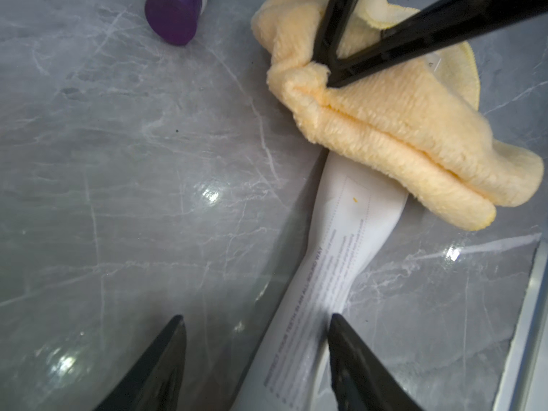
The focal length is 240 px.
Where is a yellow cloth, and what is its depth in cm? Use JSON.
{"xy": [404, 122], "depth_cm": 10.4}
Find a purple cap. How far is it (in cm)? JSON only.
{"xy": [175, 1], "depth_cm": 12.1}
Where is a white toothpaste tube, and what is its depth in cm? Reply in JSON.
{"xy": [361, 200], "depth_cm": 12.8}
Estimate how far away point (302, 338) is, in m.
0.100
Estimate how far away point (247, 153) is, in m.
0.137
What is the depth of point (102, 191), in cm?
11.6
